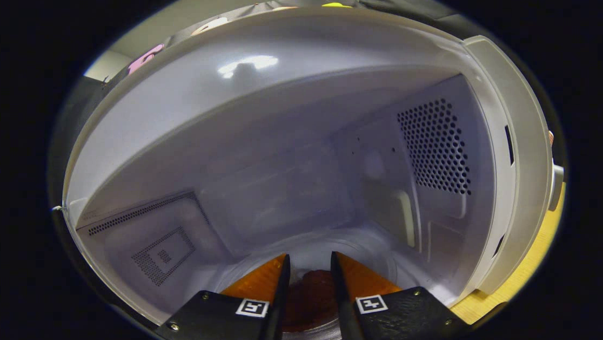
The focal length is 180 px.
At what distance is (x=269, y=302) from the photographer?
6.0 cm

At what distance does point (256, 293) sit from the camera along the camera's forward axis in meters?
0.068

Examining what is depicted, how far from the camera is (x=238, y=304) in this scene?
0.173 ft

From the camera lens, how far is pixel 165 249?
0.496ft

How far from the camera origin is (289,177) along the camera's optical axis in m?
0.258

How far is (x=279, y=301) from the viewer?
2.47 inches

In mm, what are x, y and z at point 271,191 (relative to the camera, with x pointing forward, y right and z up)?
(258, -45, -36)

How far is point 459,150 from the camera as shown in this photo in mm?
71

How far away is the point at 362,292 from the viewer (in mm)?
64

